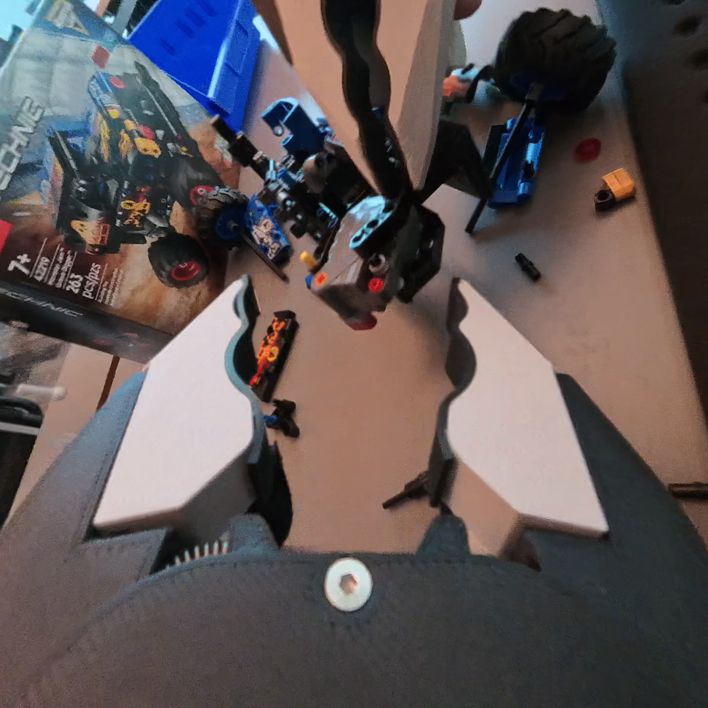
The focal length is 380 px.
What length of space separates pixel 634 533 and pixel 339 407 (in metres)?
0.185

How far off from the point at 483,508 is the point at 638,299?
146 millimetres

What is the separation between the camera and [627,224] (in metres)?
0.171

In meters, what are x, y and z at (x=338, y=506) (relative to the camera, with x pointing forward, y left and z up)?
(0.221, 0.009, -0.084)

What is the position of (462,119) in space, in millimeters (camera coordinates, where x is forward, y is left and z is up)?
(243, -73, 160)

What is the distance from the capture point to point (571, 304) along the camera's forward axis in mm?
177

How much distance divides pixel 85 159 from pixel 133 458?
0.300 metres

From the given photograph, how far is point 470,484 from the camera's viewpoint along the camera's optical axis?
0.226 feet

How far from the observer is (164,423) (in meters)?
0.078

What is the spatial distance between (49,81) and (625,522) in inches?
15.62

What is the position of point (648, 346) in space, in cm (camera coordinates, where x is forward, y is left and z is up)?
(15.7, -12.0, 0.4)

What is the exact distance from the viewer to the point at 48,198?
9.59 inches

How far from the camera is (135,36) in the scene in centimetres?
50.1

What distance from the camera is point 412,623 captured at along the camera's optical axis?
0.049m

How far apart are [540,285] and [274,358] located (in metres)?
0.177

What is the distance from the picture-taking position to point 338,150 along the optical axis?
0.527 feet

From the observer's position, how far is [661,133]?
15.7cm

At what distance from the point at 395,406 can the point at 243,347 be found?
0.430ft
